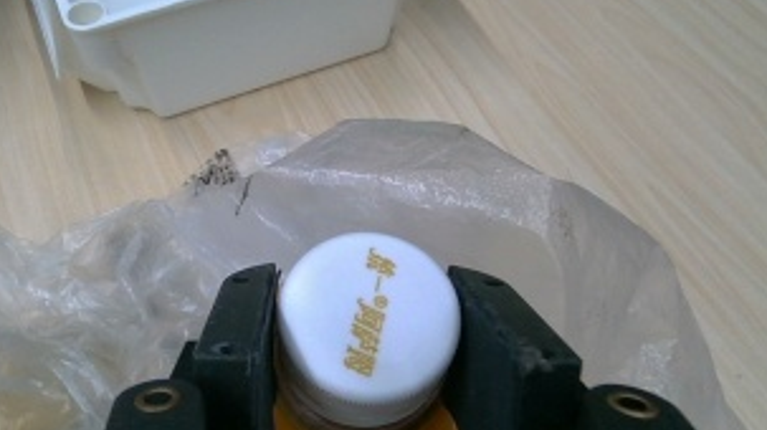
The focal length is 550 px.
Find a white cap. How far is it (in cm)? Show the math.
Position in the image: (368, 307)
Edge pixels: (369, 233), (369, 426)
Span in pixels = 426 - 233 = 193 px
Real span ≈ 2.6 cm
Depth = focal length * real span / span in pixels = 550 * 2.6 / 193 = 7.4 cm
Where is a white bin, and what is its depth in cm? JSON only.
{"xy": [178, 34], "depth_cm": 25.9}
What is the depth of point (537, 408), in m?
0.070
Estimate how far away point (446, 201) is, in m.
0.130
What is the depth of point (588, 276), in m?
0.133
